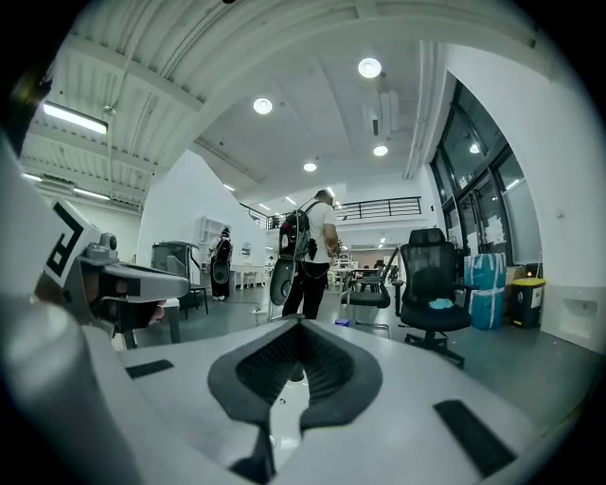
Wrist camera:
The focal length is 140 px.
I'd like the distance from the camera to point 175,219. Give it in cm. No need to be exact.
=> Approximately 233 centimeters.
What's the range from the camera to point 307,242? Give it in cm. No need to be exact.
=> 119 centimeters or so.
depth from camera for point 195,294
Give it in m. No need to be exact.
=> About 1.85 meters from the camera.
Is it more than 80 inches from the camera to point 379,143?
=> Yes.
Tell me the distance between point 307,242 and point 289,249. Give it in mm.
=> Roughly 175 millimeters in a straight line.
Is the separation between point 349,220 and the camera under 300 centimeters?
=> No.
